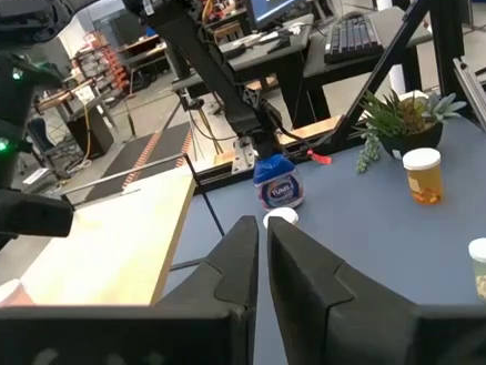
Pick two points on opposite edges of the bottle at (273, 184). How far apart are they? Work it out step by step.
Physical span ≈ 7.1 cm
Opposite edges: (257, 190), (299, 176)
Apparent span = √((299 - 257)² + (190 - 176)²) = 44 px
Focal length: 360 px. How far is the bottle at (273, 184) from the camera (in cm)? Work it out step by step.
Distance = focal length × physical span / apparent span = 360 × 7.1 / 44 = 58.1 cm
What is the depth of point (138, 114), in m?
4.841
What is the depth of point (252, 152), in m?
0.793
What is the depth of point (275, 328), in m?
0.404
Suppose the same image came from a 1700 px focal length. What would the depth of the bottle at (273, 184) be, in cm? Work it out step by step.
Distance = focal length × physical span / apparent span = 1700 × 7.1 / 44 = 274.3 cm
